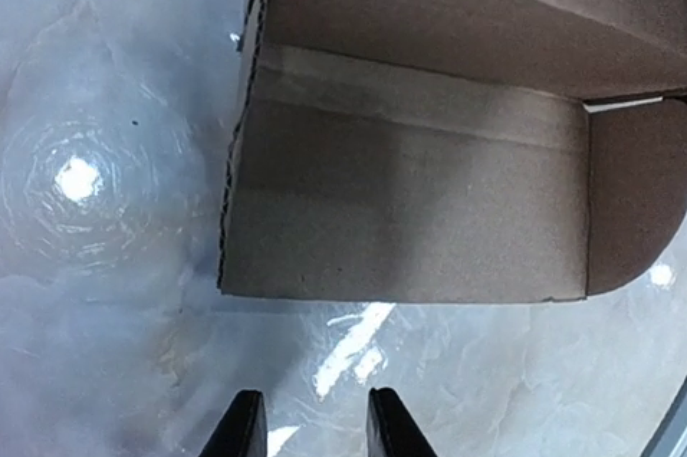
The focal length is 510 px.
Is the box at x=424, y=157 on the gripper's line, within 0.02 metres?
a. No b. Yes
a
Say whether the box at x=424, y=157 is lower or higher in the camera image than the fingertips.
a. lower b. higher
b
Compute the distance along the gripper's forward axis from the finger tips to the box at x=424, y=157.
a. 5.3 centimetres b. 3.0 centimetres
a
